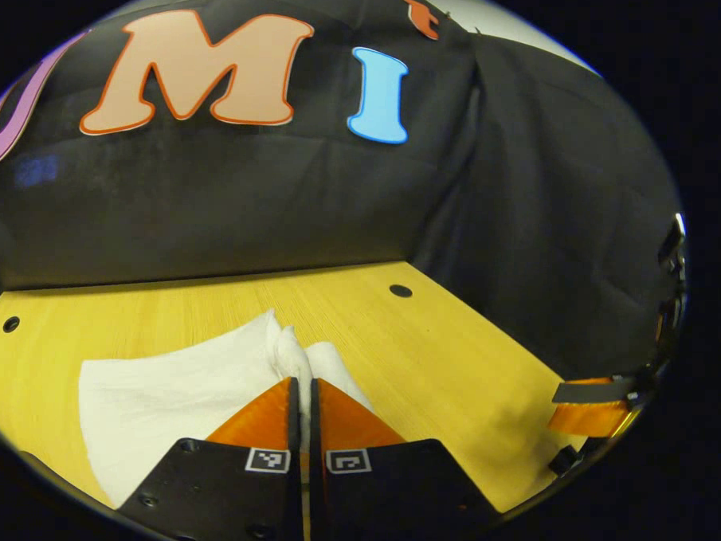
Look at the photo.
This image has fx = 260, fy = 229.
(1) Please tell me the depth of the trousers located at column 174, row 396 as seen from the camera. Give it in centimeters. Leave out the unit.
Solution: 18
(2) Roughly how far is the bench located at column 437, row 340 from the black cloth wall located at column 246, row 204 in the actual scene in centimeters? Leave out the unit.
Solution: 46
(3) Compute the depth of the bench located at column 437, row 340 in camera coordinates. Give it in centimeters. Leave out the unit.
Solution: 48
(4) So how far away from us is the black cloth wall located at column 246, row 204 in this picture in centimeters? Leave out the unit.
Solution: 38
(5) does point column 363, row 350 sit further than 30 cm away from the lens
Answer yes or no.
Solution: yes
